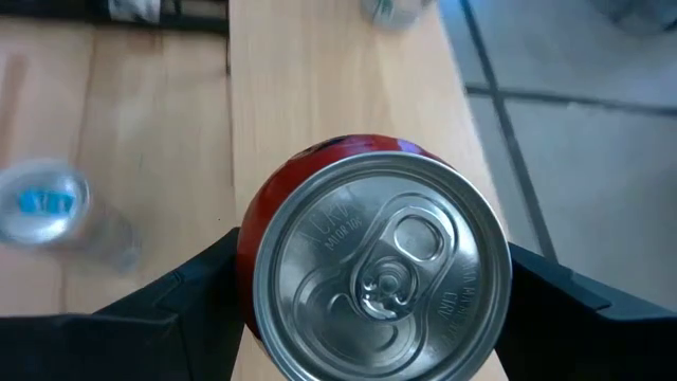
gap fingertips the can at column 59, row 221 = 7in
